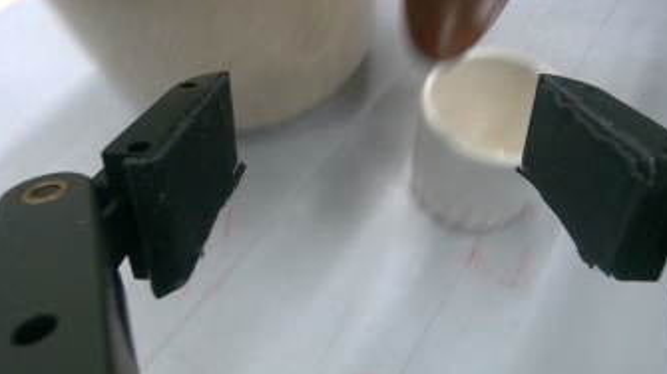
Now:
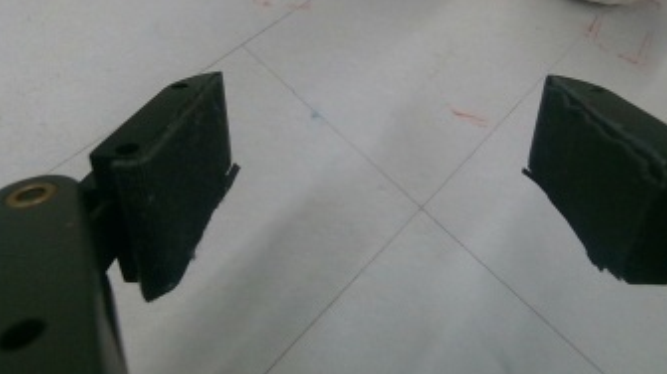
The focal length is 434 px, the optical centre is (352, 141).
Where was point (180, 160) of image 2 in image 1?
on the gripper
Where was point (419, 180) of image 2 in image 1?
out of view
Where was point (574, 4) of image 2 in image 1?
[457, 228]
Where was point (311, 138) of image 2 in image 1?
out of view
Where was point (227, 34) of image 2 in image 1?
[154, 332]
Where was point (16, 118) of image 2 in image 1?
out of view
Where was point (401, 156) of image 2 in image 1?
out of view
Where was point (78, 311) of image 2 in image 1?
on the gripper
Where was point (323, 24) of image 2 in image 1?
[236, 302]
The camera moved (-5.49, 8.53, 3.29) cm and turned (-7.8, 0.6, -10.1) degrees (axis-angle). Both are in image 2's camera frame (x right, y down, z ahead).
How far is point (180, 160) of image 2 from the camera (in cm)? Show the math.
Same point in image 1: it moves with the camera, so can't triangulate
Depth ≈ 8.5 cm
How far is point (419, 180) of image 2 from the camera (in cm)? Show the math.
Same point in image 1: out of view, so can't triangulate
Depth ≈ 14.9 cm
